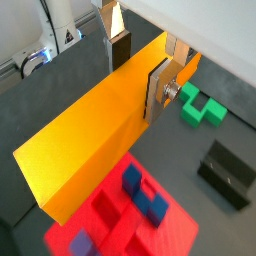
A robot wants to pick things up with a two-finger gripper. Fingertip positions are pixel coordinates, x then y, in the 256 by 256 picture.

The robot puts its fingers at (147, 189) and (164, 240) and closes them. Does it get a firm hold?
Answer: Yes

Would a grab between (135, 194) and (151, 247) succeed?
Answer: No

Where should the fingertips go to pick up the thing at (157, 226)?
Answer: [[146, 199], [166, 223]]

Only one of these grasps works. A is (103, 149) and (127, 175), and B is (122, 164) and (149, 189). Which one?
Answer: B

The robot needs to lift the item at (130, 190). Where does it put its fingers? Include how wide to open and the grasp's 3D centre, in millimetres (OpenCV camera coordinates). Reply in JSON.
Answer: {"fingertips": [[118, 167], [145, 197]], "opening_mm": 79, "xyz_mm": [14, 87, 345]}

